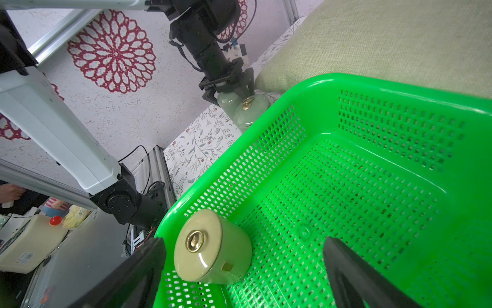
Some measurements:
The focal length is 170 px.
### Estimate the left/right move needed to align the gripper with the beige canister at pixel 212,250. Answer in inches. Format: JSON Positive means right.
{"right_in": -1.5}

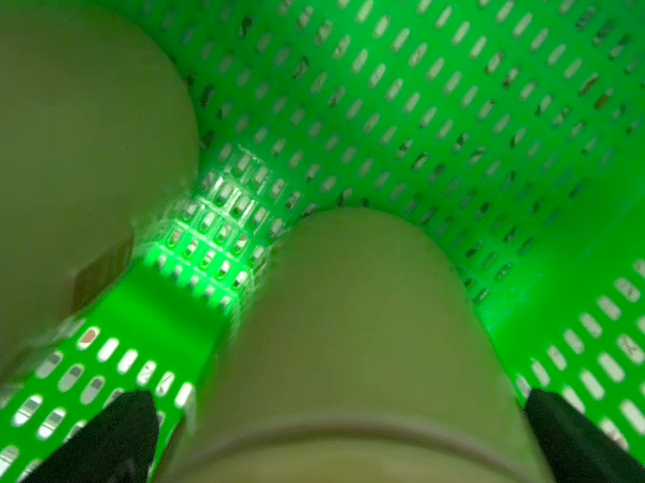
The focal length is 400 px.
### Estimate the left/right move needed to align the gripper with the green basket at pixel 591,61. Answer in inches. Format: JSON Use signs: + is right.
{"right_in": 3.0}

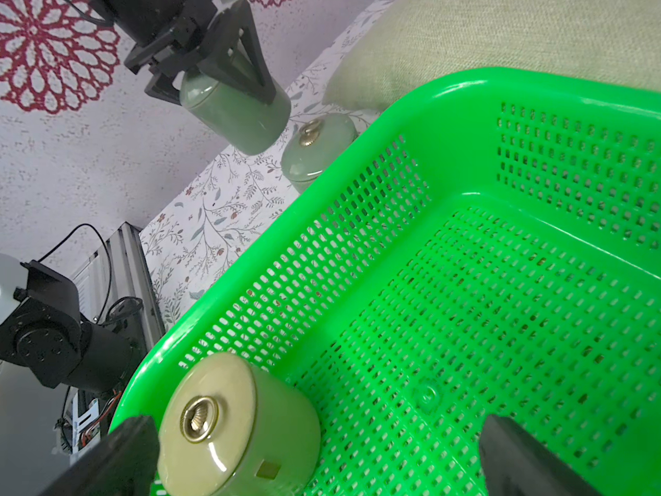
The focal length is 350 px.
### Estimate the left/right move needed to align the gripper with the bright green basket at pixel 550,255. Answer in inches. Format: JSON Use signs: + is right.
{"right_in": 6.7}

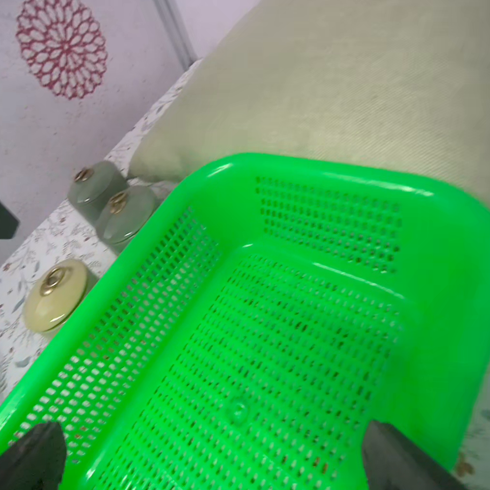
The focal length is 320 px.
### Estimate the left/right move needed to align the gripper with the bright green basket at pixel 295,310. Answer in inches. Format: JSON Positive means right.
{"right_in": 3.1}

